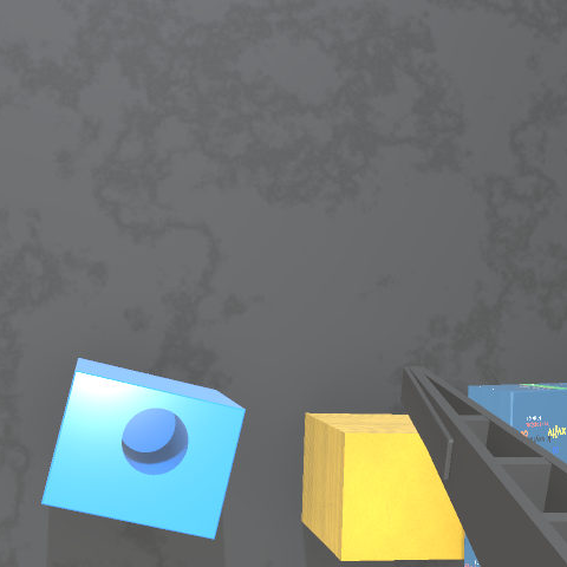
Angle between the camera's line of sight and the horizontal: 76°
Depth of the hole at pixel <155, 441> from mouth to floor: 44 millimetres
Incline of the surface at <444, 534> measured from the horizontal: 0°
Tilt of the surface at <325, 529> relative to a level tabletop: 90°
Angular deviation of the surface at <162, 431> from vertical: 90°
